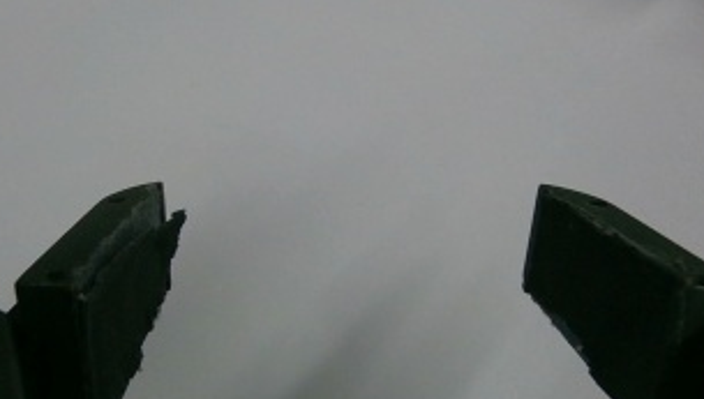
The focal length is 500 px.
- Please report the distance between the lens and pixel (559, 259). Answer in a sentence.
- The range from the camera to pixel (559, 259) is 0.092 m.
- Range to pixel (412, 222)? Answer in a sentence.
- The camera sees pixel (412, 222) at a depth of 0.198 m.
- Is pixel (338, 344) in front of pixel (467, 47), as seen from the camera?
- yes
